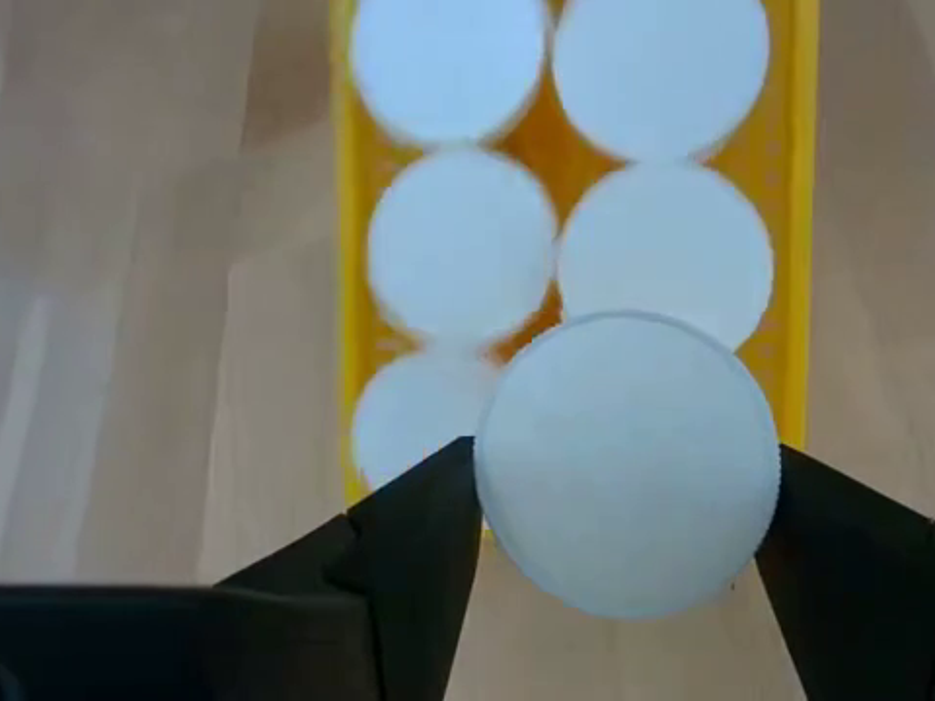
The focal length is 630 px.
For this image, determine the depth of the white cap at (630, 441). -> ~3.4 in
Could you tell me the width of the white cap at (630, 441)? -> ~1.6 in
